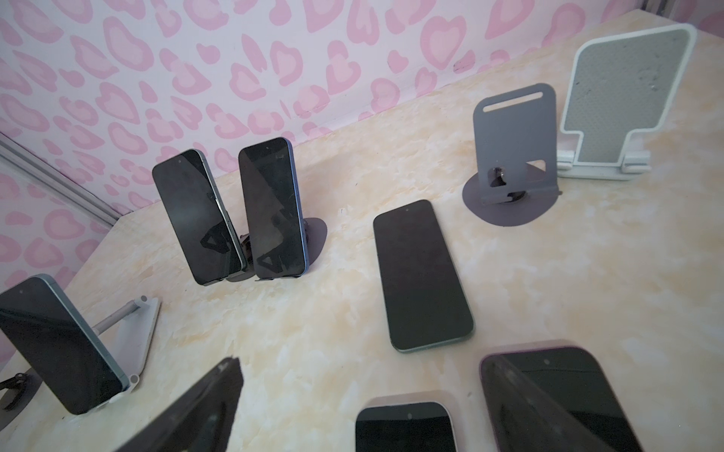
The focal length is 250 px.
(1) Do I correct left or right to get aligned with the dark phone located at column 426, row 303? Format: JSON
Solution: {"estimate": "right"}
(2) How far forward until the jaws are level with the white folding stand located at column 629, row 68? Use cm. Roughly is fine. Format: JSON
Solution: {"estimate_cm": 16}
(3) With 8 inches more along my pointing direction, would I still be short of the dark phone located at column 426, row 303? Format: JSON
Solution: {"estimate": false}
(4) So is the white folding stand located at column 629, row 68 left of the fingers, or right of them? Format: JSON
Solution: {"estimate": "right"}
